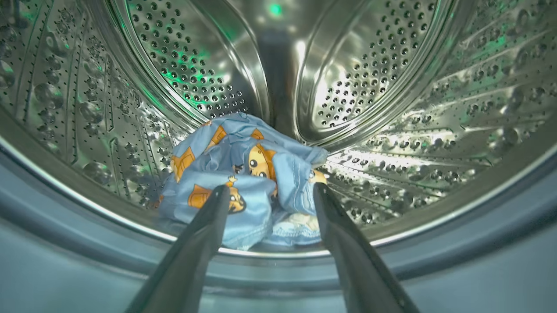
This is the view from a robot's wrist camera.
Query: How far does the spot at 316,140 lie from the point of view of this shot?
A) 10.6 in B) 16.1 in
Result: B) 16.1 in
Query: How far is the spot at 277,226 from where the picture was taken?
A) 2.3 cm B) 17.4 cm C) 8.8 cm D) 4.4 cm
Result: B) 17.4 cm
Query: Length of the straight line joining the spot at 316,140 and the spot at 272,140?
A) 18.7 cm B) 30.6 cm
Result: A) 18.7 cm
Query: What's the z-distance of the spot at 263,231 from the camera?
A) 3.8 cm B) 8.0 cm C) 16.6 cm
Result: C) 16.6 cm
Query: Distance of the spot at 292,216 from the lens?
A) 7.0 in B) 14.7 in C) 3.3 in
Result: A) 7.0 in
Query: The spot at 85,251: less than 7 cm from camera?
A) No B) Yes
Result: A) No
